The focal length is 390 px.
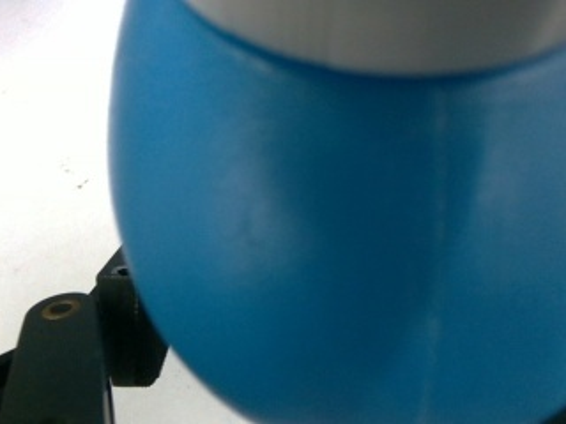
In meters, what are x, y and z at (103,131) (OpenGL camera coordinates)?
(-0.112, 0.050, -0.234)

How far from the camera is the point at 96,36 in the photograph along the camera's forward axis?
27.0 cm

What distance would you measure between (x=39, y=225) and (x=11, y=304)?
0.04 metres

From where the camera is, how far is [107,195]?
0.703ft

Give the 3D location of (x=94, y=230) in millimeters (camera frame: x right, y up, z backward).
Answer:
(-104, -10, -205)

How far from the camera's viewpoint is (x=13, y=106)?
244 mm

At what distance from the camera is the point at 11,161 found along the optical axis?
0.23 meters

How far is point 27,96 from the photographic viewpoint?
0.25 m

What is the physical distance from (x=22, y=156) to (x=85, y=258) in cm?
8.6

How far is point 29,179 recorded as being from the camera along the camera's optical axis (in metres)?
0.22

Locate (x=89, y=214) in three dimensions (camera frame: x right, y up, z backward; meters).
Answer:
(-0.109, -0.001, -0.210)

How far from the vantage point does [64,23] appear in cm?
27.6

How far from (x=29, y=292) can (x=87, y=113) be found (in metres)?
0.12

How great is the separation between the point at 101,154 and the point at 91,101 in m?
0.04

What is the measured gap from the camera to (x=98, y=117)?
0.784 ft

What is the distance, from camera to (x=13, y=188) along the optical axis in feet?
0.71
